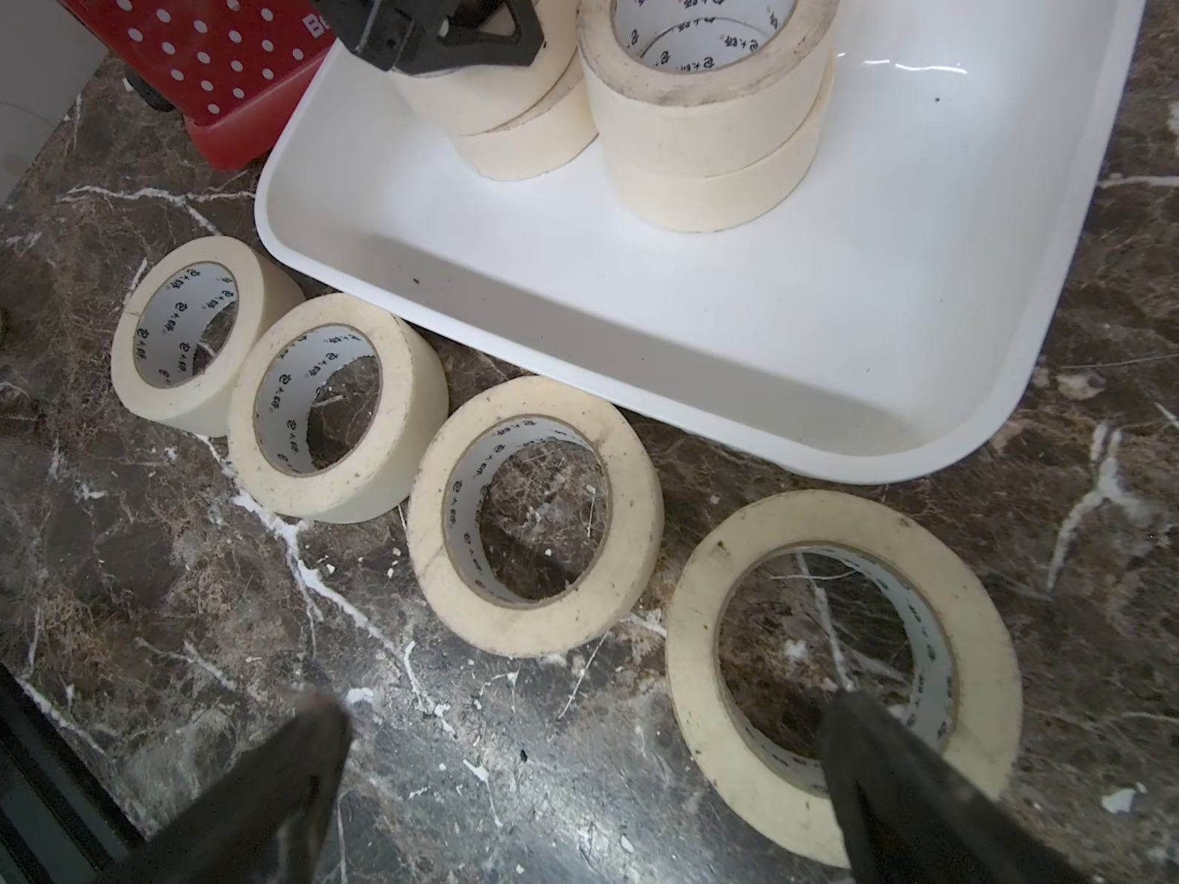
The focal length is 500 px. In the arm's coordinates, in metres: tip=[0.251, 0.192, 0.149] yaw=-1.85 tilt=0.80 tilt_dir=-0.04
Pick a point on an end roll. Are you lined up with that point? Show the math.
End roll: pixel (841, 520)
Spot straight below the gripper: (663, 657)
Error right in the picture ≈ 0.073 m
Error up in the picture ≈ 0.050 m
Picture right, in the arm's axes = (cos(yaw), sin(yaw)) = (cos(-1.85), sin(-1.85)) = (-0.276, -0.961)
Picture up, in the arm's axes = (-sin(yaw), cos(yaw)) = (0.961, -0.276)
Move = error right × picture right + error up × picture up = 0.073 × (-0.276, -0.961) + 0.050 × (0.961, -0.276) = (0.028, -0.084) m
Target = tip + move = (0.251, 0.192) + (0.028, -0.084) = (0.279, 0.108) m
Distance to move = √(0.028² + (-0.084)²) = 0.089 m
Lined up (within 0.02 m)? 0.089 ≥ 0.02, so no
